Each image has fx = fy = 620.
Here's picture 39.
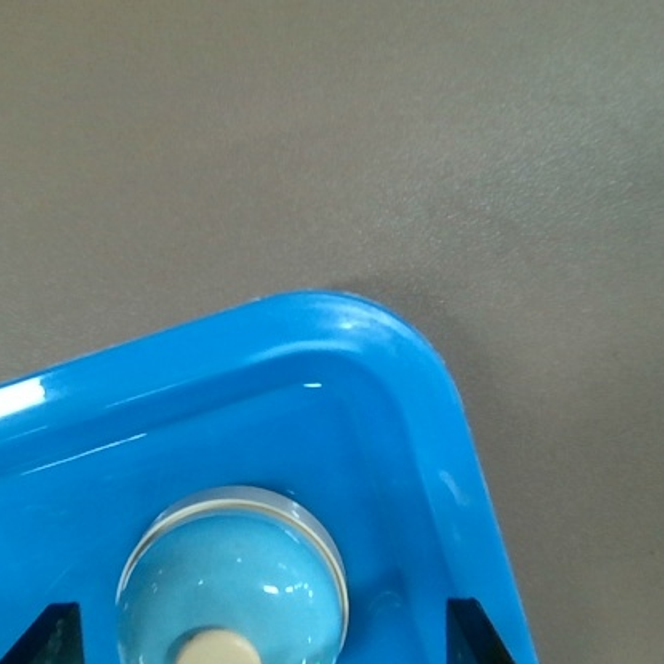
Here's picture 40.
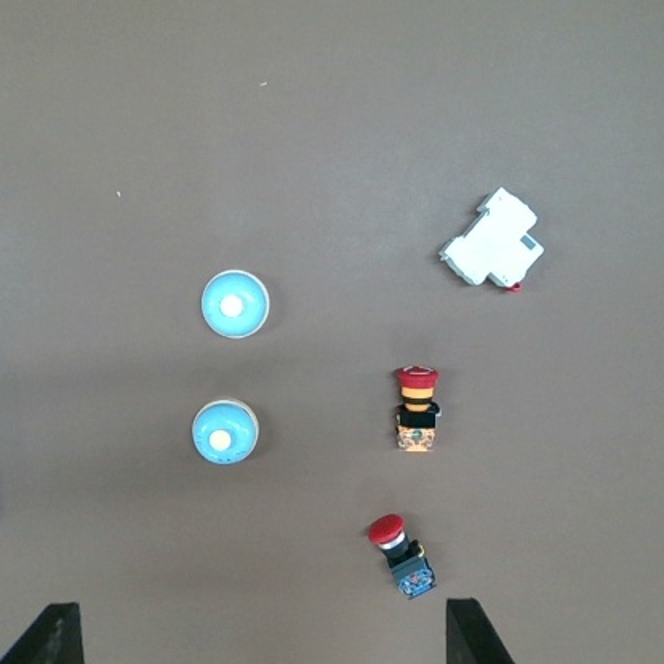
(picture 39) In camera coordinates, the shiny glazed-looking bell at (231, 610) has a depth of 14.5cm.
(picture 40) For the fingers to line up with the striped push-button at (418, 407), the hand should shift 12.1cm right.
